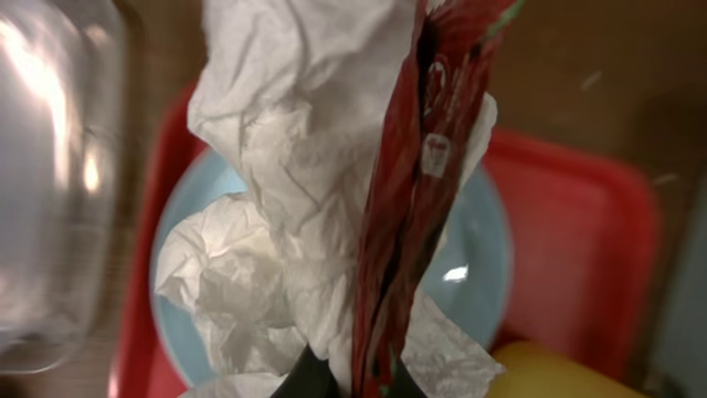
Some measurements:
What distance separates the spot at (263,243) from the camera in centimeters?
roughly 13.8 centimeters

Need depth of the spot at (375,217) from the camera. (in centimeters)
roughly 6.7 centimeters

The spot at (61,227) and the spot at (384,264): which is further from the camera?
the spot at (61,227)

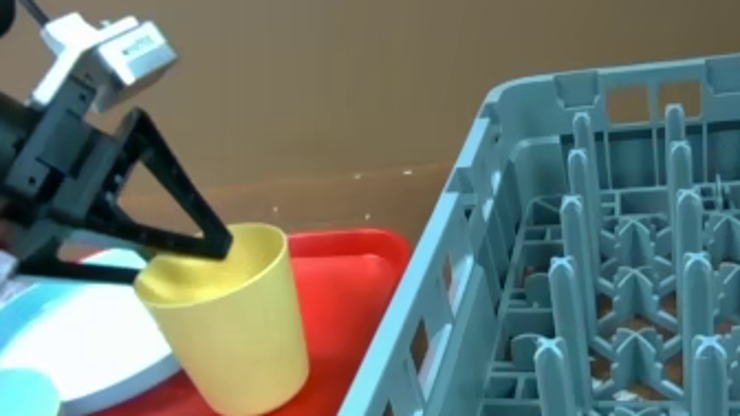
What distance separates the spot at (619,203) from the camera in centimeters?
roughly 44.1 centimeters

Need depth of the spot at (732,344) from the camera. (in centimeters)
roughly 31.4 centimeters

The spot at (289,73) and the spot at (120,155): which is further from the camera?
the spot at (289,73)

